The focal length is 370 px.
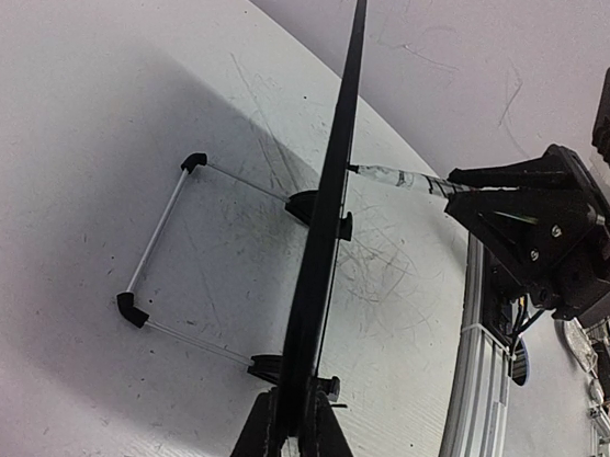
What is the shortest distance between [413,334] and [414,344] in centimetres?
1.1

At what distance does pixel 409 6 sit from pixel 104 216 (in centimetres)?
52.7

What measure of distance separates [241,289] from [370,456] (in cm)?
18.1

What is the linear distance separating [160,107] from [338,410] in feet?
1.029

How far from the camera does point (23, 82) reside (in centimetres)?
24.1

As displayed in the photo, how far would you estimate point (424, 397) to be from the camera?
346 mm

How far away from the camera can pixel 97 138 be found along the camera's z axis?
26.6 centimetres

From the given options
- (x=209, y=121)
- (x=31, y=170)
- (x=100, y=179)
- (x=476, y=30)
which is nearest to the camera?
(x=31, y=170)

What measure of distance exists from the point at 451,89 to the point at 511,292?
1.099ft

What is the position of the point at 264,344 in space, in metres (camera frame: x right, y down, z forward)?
(-0.030, 0.089, 0.274)

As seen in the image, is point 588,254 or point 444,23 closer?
point 588,254

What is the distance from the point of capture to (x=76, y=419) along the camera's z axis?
17.0cm

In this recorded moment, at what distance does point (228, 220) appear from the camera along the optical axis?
1.021 feet

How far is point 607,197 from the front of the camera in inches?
6.58

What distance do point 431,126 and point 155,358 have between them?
559mm

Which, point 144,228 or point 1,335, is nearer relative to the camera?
point 1,335

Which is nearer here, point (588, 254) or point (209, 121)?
point (588, 254)

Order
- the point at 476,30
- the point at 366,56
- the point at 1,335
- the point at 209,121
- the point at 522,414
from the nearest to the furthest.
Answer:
the point at 1,335, the point at 209,121, the point at 522,414, the point at 476,30, the point at 366,56

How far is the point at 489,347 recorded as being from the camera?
0.436m

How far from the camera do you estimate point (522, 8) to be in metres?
0.432

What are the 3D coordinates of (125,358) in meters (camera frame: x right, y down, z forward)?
(-0.112, 0.083, 0.207)

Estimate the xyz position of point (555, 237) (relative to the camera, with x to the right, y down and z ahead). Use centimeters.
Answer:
(14.2, 0.6, 17.9)

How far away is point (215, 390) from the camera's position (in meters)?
0.233
